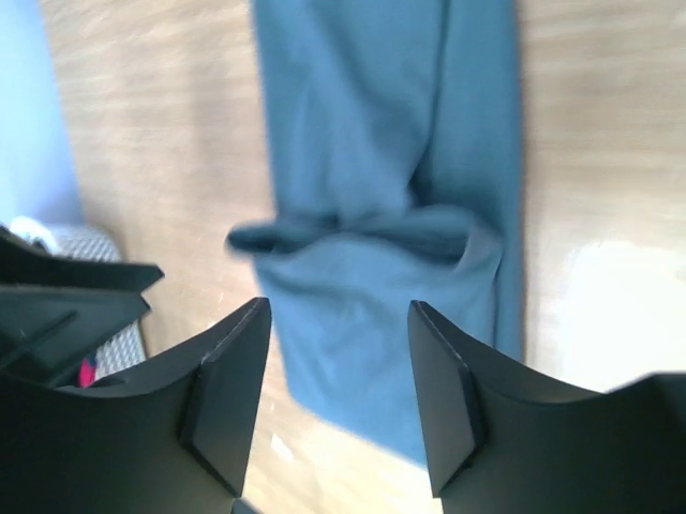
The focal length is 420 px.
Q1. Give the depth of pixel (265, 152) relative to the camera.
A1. 14.4 inches

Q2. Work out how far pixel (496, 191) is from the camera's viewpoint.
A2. 9.3 inches

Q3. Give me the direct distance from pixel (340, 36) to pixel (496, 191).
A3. 5.7 inches

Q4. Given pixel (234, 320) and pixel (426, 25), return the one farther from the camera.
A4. pixel (426, 25)

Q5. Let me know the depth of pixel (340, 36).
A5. 10.9 inches

